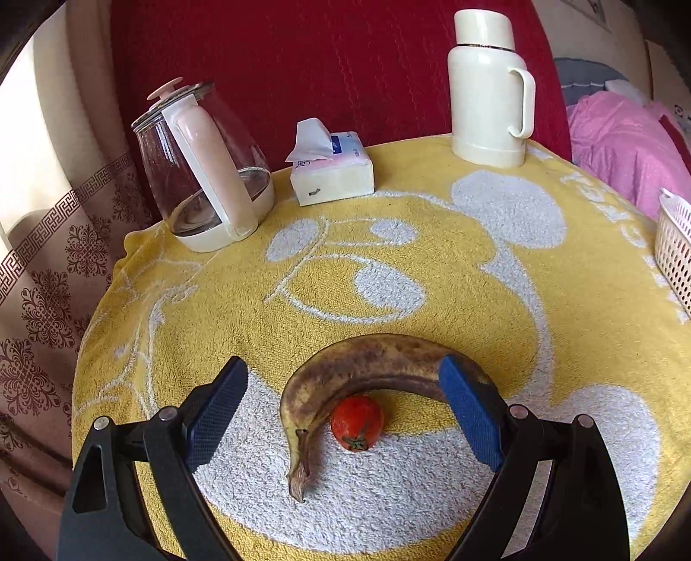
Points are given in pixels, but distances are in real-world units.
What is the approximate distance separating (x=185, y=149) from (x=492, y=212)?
0.949ft

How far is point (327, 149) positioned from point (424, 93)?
25.55 inches

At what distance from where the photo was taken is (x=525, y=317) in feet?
0.499

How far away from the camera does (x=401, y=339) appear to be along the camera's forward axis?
0.137 metres

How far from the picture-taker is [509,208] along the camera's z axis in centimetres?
23.1

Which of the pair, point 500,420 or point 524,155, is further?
point 524,155

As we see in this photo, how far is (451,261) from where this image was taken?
0.200 meters

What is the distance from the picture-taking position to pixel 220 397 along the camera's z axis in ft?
0.274

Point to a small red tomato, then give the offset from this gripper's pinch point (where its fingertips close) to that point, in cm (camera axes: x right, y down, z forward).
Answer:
(357, 423), offset (0.7, 3.1, -1.7)

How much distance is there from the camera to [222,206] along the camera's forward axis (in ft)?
0.700

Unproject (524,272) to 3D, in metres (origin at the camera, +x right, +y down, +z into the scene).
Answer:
(0.145, -0.010, 0.177)

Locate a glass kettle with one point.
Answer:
[203,168]

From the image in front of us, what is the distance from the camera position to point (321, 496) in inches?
4.20

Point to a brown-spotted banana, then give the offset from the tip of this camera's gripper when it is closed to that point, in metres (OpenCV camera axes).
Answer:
[367, 358], offset (0.013, 0.004, 0.003)

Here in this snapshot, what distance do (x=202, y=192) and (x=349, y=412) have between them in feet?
0.832

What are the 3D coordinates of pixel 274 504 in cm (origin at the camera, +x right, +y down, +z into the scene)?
(-3.7, 12.0, 10.4)

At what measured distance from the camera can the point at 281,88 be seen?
0.625 meters

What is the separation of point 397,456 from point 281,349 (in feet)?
0.338

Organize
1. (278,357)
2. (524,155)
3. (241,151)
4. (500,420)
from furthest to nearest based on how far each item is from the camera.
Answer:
(524,155) → (241,151) → (278,357) → (500,420)

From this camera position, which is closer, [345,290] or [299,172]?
[345,290]

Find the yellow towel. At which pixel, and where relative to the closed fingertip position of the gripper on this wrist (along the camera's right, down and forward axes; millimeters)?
(497, 276), offset (120, -41, 51)
